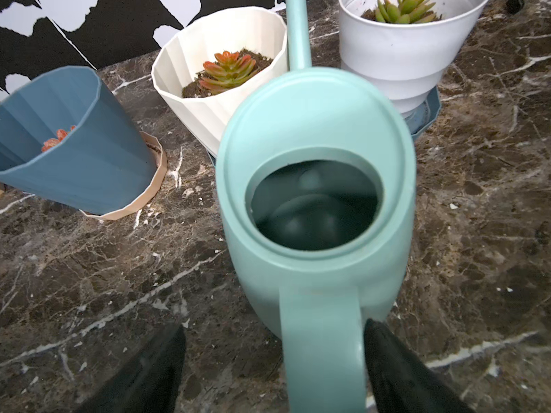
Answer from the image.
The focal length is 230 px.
How far the fingers are from the red-green succulent at (231, 71)? Use a full sentence. -> The gap between the jaw tips and the red-green succulent at (231, 71) is about 23.5 cm.
Along the approach direction, how far must the gripper still advance to reach the teal watering can at (295, 132)? Use a full sentence. -> The approach depth from the fingertips to the teal watering can at (295, 132) is about 4.9 cm.
Please find the distance between the blue pot at (96, 171) and the gripper's fingertips. Use a full sentence. -> The blue pot at (96, 171) lies roughly 24.3 cm from the fingertips.
Along the gripper's pointing direction, how far is the fingertip plane from the white ribbed pot at (243, 28)? Use a full sentence. -> To be level with the white ribbed pot at (243, 28), the gripper must still advance 25.2 cm.
Is the teal watering can at (295, 132) left or right of the gripper, and by how much? Use a full sentence. -> Laterally, the teal watering can at (295, 132) lies away from the gripper tips by 1.1 cm to the right.
What translation, sideways and vertical only, points the jaws at the white ribbed pot at (243, 28)? Use a full sentence. -> Getting the TCP in line with the white ribbed pot at (243, 28) takes 3.3 cm to the left and 13.3 cm up.
Am I supposed to move up or down in my camera frame to point at the teal watering can at (295, 132)? Use a full sentence. -> Going by the hand-eye camera, the hand must shift toward the teal watering can at (295, 132) up.
